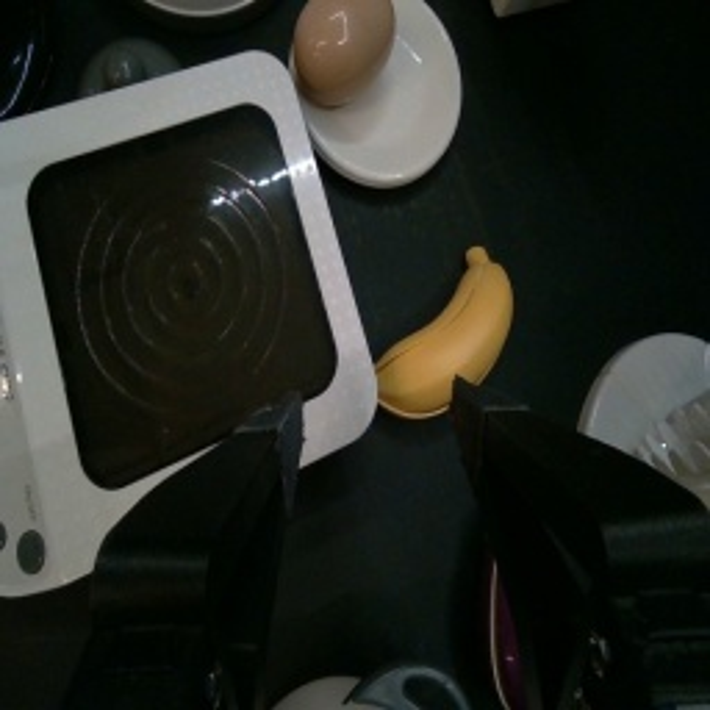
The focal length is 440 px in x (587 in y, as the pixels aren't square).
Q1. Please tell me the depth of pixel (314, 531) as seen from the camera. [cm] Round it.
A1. 23 cm.

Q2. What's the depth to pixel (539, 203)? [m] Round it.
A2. 0.29 m.

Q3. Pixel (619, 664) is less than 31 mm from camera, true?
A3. No.

